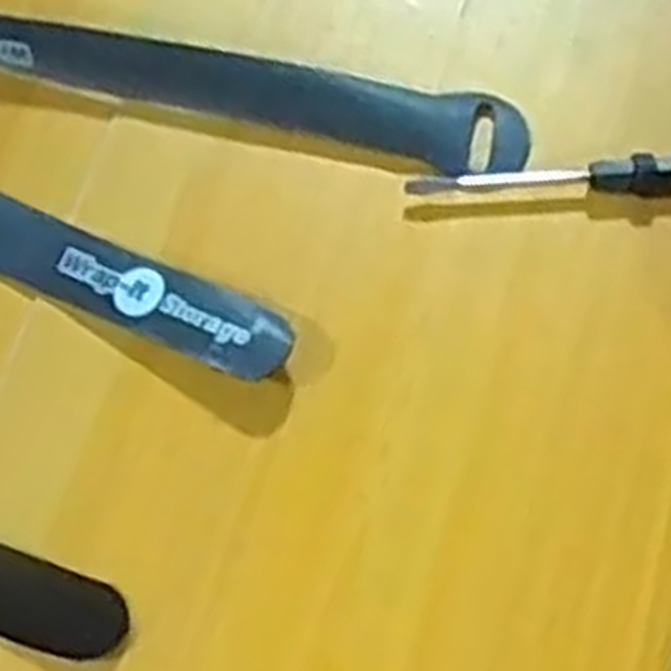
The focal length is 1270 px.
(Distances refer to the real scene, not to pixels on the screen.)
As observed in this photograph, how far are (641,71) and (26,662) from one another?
21.2 cm

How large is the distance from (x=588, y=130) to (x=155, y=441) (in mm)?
136

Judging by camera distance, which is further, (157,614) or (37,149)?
(37,149)

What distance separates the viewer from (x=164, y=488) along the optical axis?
30.3 centimetres

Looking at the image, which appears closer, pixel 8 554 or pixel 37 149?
pixel 8 554

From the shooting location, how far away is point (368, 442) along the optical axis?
0.302 m

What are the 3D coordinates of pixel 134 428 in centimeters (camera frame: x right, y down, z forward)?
(-4.9, 2.2, 30.9)

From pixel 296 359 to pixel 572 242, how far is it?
7.6 centimetres

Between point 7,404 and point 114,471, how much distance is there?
33 millimetres

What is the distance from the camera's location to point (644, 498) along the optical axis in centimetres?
29.3

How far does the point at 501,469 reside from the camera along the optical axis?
298 millimetres

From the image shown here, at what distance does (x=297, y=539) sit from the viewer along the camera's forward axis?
0.969 feet

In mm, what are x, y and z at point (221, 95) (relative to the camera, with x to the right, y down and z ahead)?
(-30, -64, 332)

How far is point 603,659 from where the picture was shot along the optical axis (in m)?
0.280

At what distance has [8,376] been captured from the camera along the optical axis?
0.316 metres

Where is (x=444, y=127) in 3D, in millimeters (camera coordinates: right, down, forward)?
(29, -55, 329)

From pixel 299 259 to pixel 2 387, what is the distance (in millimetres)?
80

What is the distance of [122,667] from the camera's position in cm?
29.0

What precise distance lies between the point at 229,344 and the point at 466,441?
6.1 centimetres

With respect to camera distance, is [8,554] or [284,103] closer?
[8,554]

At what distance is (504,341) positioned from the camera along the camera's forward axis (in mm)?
310
